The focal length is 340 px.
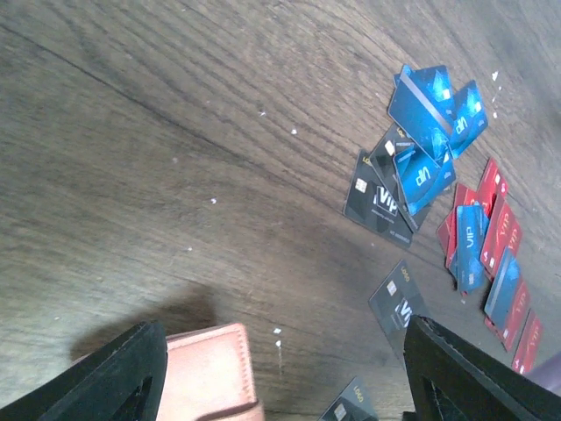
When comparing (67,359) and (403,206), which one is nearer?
(67,359)

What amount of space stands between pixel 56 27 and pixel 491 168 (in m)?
0.405

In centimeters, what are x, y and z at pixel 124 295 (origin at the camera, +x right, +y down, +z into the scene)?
(-7.8, 4.0, 16.7)

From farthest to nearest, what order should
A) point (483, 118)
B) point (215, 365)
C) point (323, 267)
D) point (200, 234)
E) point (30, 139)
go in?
point (483, 118) → point (323, 267) → point (200, 234) → point (215, 365) → point (30, 139)

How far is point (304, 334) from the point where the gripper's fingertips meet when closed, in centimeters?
14.5

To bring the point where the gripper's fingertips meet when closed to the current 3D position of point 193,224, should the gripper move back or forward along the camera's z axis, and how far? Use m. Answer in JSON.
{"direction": "forward", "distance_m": 0.092}

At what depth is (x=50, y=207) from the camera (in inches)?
5.88

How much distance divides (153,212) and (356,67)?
184 millimetres

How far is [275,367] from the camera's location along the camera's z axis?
218 mm

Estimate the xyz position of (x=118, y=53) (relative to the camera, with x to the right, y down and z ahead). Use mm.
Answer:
(-80, -78, 165)

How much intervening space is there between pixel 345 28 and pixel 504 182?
0.277 metres

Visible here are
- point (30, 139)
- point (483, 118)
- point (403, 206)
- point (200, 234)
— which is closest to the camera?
point (30, 139)

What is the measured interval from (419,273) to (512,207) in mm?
199

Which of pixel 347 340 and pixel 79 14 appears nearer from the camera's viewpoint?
pixel 79 14

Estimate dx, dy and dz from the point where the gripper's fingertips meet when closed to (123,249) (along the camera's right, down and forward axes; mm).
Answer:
(-79, -17, 72)

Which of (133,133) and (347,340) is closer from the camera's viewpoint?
(133,133)

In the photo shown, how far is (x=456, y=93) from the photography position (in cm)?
33.9

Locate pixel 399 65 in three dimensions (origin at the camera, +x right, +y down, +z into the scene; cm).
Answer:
(9.7, -12.5, 28.9)

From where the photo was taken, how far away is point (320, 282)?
23.9cm

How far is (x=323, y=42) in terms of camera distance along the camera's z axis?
0.787ft

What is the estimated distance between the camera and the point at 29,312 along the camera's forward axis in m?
0.145

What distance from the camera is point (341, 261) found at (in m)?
0.250

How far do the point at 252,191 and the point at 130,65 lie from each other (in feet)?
0.302

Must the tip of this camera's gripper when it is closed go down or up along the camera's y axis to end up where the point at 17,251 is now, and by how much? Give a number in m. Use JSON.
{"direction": "up", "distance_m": 0.019}

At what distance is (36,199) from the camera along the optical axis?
14.6 centimetres

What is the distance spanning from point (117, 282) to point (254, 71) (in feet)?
0.466

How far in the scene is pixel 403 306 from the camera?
0.958ft
